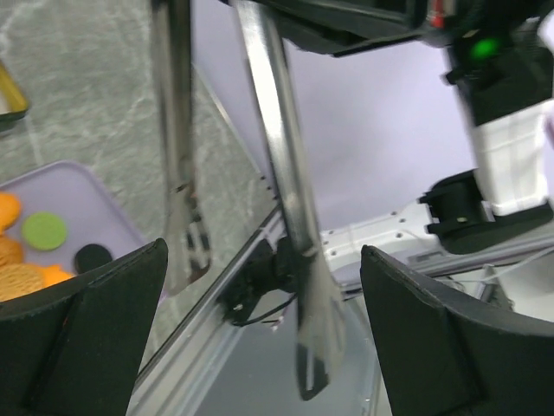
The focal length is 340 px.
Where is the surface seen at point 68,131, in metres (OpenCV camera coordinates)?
(-0.276, -0.105, 0.448)

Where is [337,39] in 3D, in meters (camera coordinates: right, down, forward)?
(0.027, -0.075, 0.149)

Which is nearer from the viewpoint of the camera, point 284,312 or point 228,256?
point 228,256

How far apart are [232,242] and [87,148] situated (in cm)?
29.2

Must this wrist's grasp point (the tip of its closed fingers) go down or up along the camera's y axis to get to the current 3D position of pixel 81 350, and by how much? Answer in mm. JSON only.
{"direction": "down", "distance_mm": 18}

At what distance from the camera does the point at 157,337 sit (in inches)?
17.78

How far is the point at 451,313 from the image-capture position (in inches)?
2.97

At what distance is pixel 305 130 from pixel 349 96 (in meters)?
0.124

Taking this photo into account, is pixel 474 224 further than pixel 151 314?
Yes

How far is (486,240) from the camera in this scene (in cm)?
41.7

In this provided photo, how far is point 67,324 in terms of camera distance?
0.259ft

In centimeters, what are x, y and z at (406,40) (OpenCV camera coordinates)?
(6.1, -8.0, 15.7)

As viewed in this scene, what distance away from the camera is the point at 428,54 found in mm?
624

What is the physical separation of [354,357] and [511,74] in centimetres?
80.0

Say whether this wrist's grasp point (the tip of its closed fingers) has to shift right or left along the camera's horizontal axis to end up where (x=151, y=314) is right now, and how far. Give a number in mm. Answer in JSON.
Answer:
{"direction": "left", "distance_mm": 43}

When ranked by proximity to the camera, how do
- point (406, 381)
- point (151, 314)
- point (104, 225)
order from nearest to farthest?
point (406, 381) → point (151, 314) → point (104, 225)

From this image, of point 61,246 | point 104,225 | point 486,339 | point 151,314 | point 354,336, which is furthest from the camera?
point 354,336

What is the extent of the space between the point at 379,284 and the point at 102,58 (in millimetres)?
587

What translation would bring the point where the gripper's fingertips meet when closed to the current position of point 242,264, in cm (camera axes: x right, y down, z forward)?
(-5.6, 8.4, 48.5)

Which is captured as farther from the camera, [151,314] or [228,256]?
[228,256]

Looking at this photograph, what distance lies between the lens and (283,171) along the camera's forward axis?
133 mm

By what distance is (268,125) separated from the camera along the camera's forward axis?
128 mm

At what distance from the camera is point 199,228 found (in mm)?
222

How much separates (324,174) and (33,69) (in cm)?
58.1

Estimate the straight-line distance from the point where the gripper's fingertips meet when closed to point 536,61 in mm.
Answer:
224

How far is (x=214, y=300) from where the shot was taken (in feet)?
1.815

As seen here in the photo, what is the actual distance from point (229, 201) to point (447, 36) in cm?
51.2
